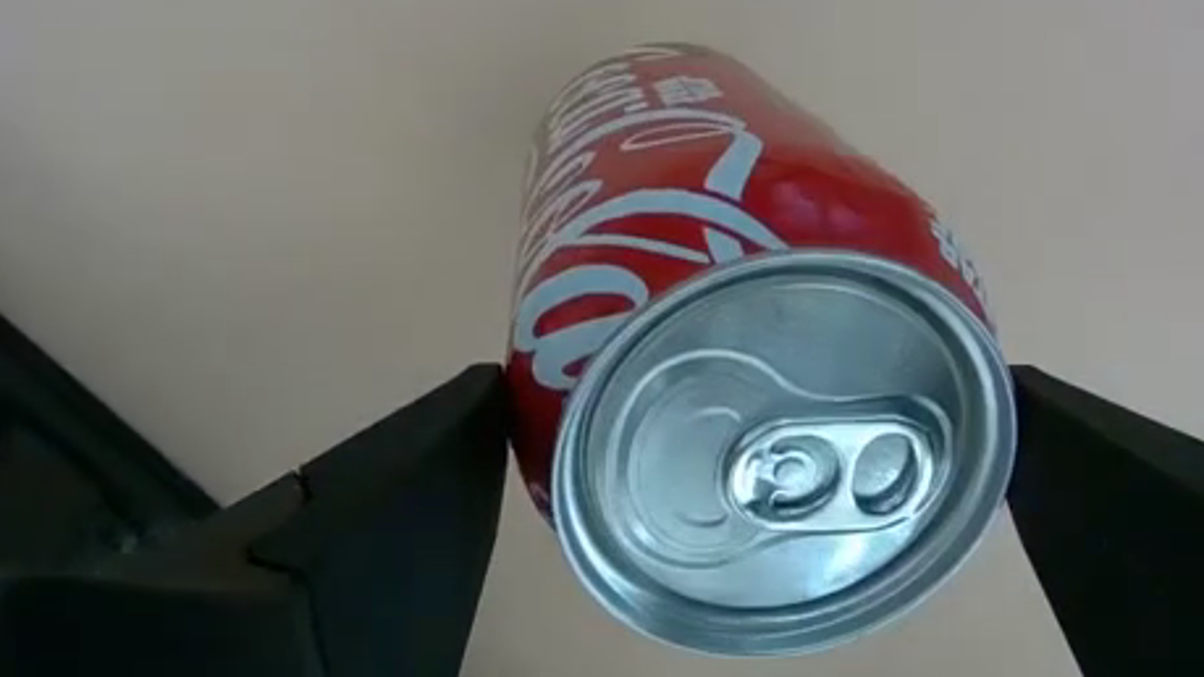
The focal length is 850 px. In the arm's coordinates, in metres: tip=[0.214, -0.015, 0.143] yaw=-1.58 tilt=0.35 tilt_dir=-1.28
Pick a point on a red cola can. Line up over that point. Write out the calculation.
Red cola can: pixel (762, 376)
Spot straight below the gripper: (752, 406)
Offset right in the picture ≈ -0.006 m
Offset up in the picture ≈ 0.011 m
Picture right, in the arm's axes = (cos(yaw), sin(yaw)) = (cos(-1.58), sin(-1.58)) = (-0.009, -1.000)
Picture up, in the arm's axes = (-sin(yaw), cos(yaw)) = (1.000, -0.009)
Move = offset right * picture right + offset up * picture up = -0.006 * (-0.009, -1.000) + 0.011 * (1.000, -0.009) = (0.011, 0.006) m
Target = tip + move = (0.214, -0.015) + (0.011, 0.006) = (0.225, -0.009) m
Distance to move = sqrt(0.011^2 + 0.006^2) = 0.013 m
Lined up already (within 0.02 m)? 0.013 < 0.02, so yes
